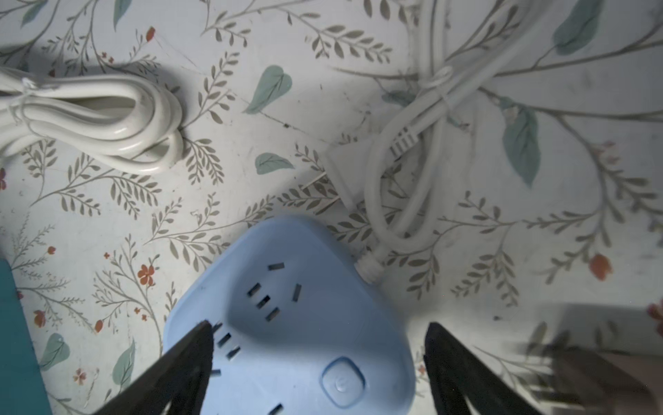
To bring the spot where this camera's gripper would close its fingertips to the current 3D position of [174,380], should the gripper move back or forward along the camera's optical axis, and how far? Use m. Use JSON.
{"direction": "back", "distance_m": 0.025}

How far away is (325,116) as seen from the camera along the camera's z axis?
12.6cm

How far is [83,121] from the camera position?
0.123m

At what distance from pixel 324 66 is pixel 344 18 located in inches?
0.99

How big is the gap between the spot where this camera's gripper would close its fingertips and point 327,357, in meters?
0.011

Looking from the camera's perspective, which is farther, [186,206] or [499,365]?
[186,206]

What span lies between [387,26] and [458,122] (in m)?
0.058

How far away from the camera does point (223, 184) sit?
0.138 meters

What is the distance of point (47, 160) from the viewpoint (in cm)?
16.4

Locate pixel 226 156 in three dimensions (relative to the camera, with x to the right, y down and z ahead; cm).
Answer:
(-5.5, -2.5, 13.8)

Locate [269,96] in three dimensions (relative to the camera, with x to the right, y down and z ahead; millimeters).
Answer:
(-28, -56, 132)

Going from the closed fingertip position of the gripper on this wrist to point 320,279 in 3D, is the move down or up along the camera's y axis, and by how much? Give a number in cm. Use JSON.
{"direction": "up", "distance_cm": 2.0}

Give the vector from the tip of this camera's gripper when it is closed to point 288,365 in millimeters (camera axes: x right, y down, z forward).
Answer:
(-12, 15, 5)

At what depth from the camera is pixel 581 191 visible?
104 millimetres

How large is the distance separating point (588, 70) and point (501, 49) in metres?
0.037

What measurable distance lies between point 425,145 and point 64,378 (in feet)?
0.899

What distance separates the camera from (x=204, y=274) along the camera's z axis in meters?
0.108

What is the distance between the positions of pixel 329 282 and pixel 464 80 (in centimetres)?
10.5

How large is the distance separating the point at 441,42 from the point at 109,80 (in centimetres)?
17.9

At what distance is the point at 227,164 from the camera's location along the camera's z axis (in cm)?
13.8

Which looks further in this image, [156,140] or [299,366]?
[156,140]

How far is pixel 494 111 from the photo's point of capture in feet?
0.363

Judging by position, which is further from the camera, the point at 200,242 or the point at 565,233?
the point at 200,242

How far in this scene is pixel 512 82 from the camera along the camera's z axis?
0.109m

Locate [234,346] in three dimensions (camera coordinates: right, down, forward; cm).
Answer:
(-3.8, 6.1, 10.4)
